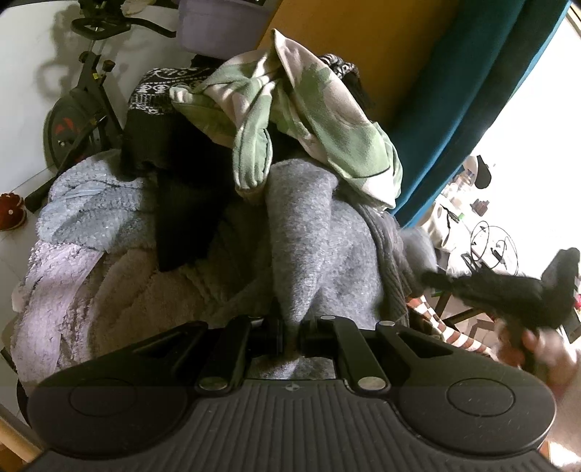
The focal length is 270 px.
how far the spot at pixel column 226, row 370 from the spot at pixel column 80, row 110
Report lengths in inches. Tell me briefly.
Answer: 48.0 inches or so.
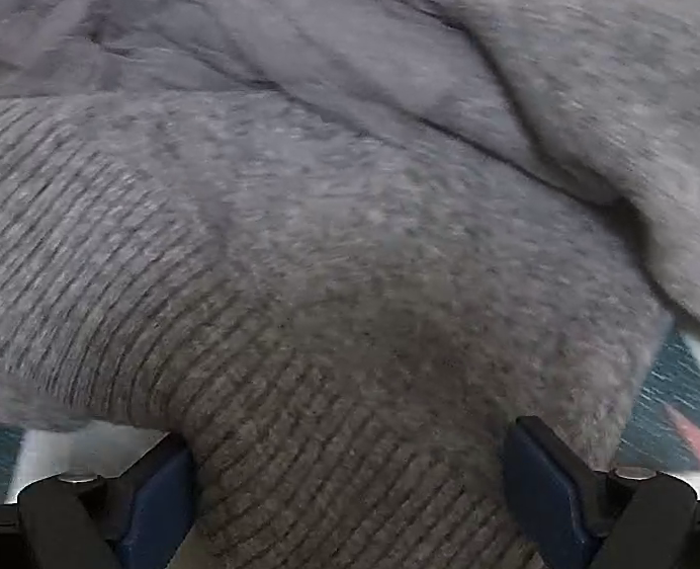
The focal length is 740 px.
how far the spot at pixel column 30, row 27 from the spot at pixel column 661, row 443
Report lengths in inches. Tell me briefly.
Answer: 8.4 inches or so.
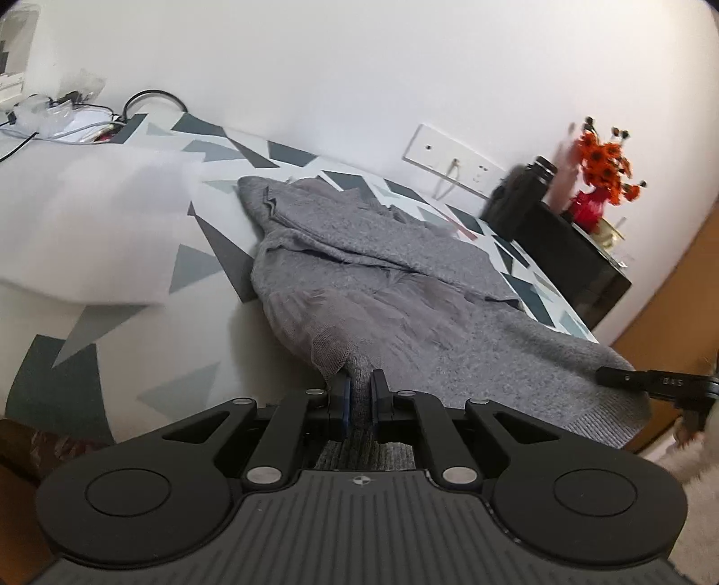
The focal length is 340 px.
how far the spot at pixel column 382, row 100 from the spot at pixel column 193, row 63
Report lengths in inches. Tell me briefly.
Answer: 15.2 inches or so.
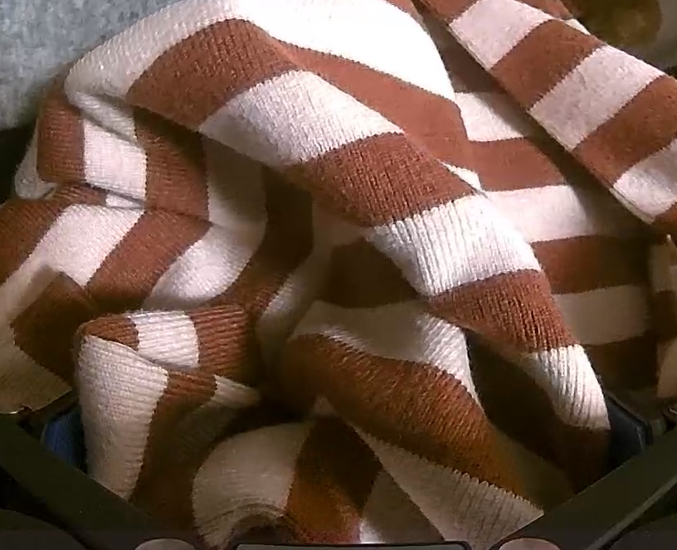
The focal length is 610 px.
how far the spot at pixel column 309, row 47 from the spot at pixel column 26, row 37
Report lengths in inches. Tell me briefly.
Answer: 3.7 inches or so.
